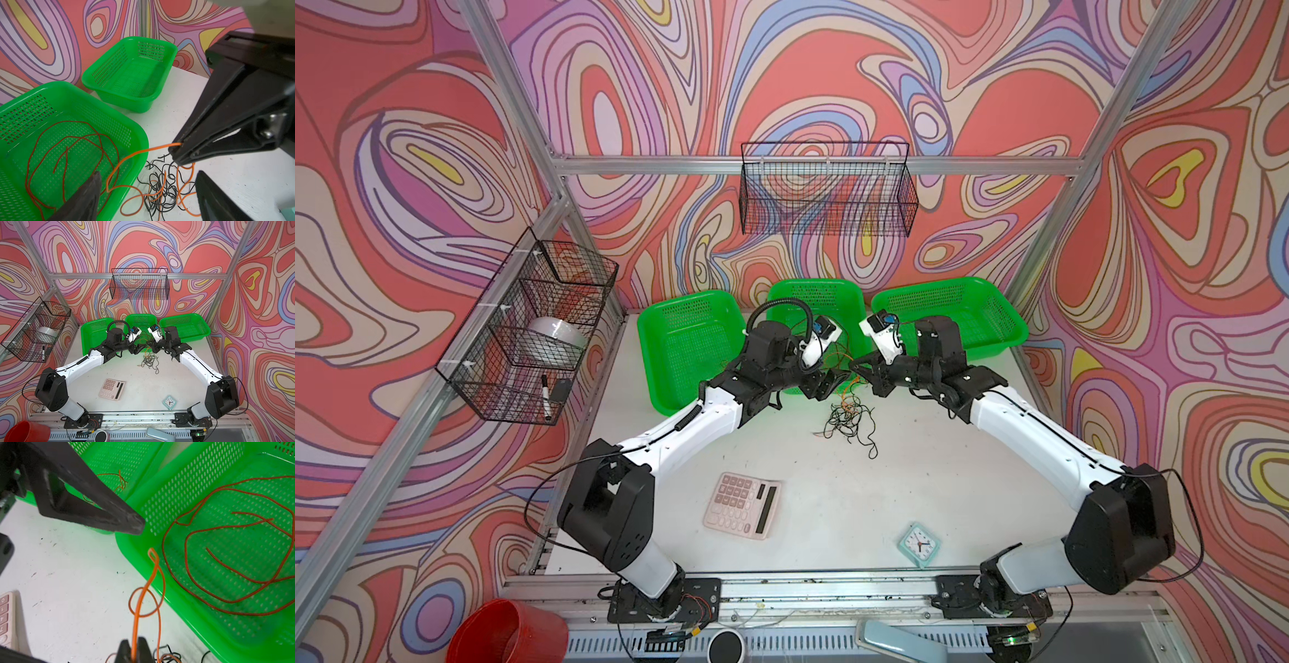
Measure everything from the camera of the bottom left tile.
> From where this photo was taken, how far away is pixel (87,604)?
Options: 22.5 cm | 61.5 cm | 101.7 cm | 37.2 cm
37.2 cm
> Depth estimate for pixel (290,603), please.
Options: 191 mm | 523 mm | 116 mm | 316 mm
316 mm
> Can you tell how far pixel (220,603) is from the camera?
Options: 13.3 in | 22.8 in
13.3 in
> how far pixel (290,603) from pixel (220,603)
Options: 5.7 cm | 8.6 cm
8.6 cm
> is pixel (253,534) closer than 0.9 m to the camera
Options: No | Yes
Yes
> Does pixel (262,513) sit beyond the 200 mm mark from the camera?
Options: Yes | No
Yes
